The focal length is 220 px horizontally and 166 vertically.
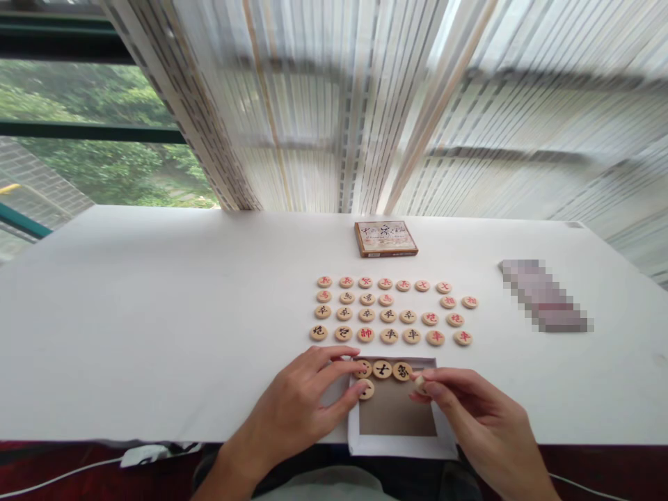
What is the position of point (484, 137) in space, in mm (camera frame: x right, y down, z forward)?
(286, -284, 391)

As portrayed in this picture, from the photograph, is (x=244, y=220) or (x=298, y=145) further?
(x=244, y=220)

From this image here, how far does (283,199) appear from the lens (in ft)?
1.831

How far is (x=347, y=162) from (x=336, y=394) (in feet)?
1.605

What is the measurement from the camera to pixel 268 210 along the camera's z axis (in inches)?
23.02

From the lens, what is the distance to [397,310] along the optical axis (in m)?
0.345

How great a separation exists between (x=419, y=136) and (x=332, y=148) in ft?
0.525

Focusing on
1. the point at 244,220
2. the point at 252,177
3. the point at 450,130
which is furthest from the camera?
the point at 244,220

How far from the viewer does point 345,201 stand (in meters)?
0.537

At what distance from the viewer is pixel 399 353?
0.305 m

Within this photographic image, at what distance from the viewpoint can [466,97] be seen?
0.324 meters

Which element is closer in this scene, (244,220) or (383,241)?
(383,241)

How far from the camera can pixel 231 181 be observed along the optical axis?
1.523ft

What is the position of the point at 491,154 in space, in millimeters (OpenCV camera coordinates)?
(323, -260, 422)

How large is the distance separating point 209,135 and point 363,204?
33.2 centimetres

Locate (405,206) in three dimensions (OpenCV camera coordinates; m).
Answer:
(0.187, -0.153, 0.556)

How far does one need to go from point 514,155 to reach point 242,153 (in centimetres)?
55.3

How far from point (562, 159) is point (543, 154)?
0.052m

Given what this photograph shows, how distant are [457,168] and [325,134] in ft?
0.982

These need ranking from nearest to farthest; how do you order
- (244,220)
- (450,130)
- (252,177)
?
(450,130) → (252,177) → (244,220)

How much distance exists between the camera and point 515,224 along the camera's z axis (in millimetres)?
561

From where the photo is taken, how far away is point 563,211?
542 mm

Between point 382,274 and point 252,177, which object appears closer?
point 382,274
